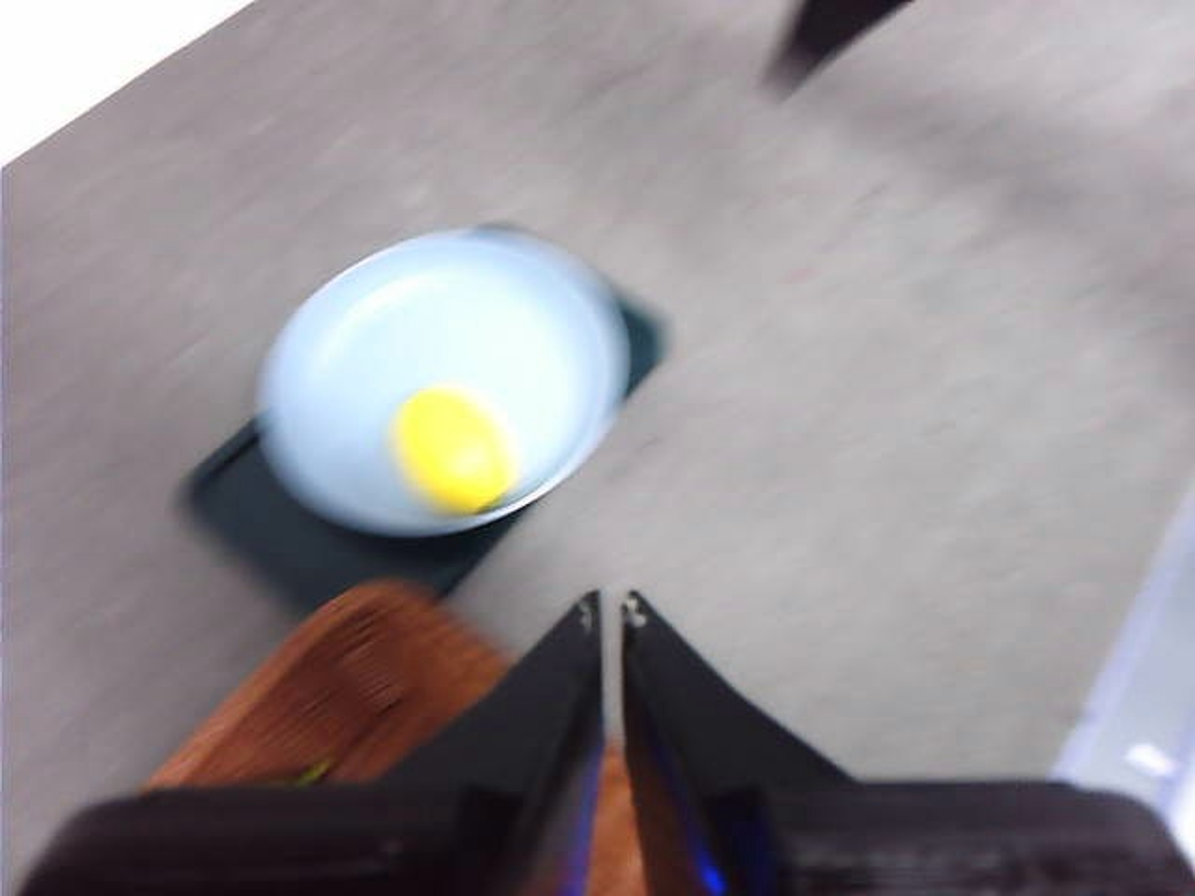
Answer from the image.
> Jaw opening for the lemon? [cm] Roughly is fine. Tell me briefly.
The physical width of the lemon comes out to 7 cm.
